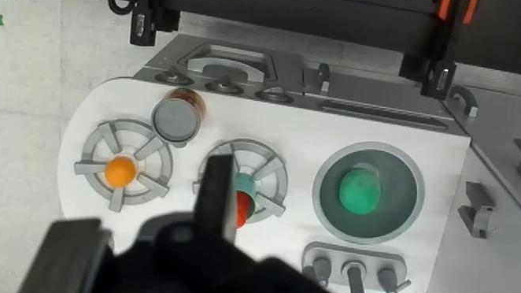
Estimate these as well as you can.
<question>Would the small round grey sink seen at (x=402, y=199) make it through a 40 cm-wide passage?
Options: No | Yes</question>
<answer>Yes</answer>
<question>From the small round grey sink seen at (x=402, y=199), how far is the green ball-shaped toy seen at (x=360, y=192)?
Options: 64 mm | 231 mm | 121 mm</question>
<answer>64 mm</answer>
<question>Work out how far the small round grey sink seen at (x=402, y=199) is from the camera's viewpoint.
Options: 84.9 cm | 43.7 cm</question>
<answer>84.9 cm</answer>
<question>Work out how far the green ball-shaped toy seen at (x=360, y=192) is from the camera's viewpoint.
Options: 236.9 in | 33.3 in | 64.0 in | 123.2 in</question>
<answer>33.3 in</answer>
